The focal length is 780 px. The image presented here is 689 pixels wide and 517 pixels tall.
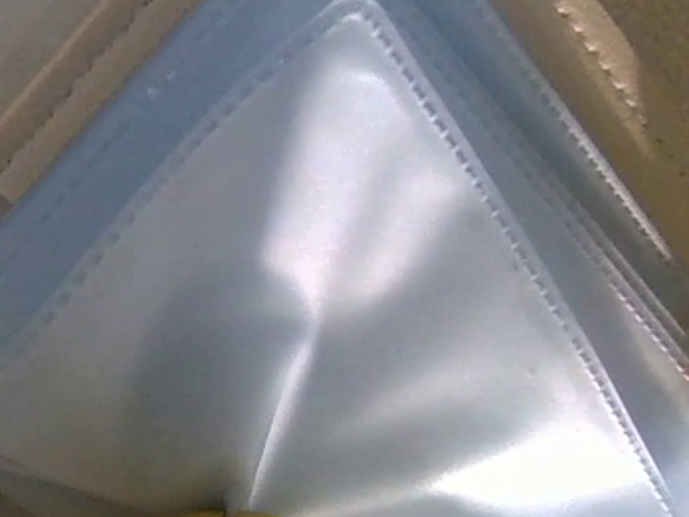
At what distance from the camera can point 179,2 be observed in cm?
7.8

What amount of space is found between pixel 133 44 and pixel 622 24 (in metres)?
0.06

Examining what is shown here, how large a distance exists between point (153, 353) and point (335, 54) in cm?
3.5

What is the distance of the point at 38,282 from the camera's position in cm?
7.3

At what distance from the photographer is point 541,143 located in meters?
0.09

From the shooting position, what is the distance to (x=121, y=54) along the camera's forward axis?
7.7cm

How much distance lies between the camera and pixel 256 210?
0.259 feet

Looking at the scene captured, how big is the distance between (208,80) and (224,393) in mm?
33

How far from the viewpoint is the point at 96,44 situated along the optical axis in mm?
76

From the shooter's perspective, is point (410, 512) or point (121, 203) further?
point (410, 512)

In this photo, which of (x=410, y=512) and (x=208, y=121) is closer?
(x=208, y=121)

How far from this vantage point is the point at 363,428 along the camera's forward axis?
9.1 cm

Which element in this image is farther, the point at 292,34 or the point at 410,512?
the point at 410,512

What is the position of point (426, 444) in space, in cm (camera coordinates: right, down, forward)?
(0.9, 2.2, 9.5)

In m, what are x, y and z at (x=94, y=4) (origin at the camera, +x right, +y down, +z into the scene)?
(-0.025, -0.025, 0.075)

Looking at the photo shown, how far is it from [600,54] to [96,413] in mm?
73

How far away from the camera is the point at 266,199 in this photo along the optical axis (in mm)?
79

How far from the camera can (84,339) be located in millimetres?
76

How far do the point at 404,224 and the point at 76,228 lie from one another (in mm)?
34

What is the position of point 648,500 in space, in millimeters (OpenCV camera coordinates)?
(40, 32, 110)

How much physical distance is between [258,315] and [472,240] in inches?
0.98
